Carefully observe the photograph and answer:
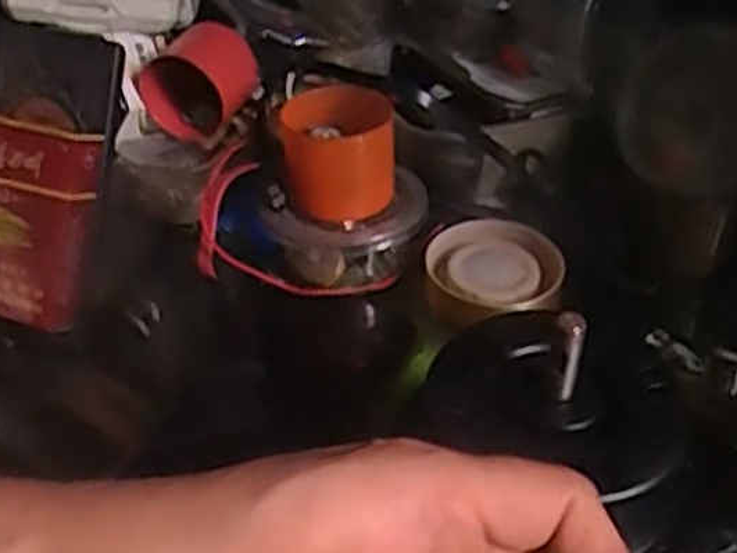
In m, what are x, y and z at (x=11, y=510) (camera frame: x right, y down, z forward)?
(-0.097, 0.064, 0.266)

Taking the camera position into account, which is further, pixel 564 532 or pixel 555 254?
pixel 555 254

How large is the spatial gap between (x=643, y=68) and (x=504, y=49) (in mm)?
75

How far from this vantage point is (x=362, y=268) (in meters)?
0.491

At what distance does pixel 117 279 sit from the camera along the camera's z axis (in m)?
0.506

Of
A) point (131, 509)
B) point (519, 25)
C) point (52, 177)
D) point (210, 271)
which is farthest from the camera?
point (519, 25)

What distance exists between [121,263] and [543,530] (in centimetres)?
31.0

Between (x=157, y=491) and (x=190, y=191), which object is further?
(x=190, y=191)

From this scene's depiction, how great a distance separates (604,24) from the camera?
48.4 cm

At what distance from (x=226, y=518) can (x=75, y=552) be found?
0.041 metres

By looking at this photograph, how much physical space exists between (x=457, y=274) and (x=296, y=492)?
248 mm

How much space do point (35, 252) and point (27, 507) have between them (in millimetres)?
183

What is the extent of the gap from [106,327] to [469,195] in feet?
0.661

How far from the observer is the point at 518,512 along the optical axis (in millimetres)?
258

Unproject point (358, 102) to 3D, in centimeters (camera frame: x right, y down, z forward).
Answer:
(-0.5, -8.4, 47.9)

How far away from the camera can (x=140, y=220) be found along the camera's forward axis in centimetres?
51.3

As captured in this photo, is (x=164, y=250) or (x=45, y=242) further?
(x=164, y=250)

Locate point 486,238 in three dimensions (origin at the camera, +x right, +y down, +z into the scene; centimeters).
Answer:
(5.7, -1.9, 48.5)

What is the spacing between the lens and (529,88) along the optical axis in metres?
0.513

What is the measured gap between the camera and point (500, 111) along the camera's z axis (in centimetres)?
49.6

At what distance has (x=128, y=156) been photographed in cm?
48.7

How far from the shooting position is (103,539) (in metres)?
0.248

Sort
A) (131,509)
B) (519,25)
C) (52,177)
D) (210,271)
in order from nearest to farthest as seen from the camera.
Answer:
(131,509) < (52,177) < (210,271) < (519,25)
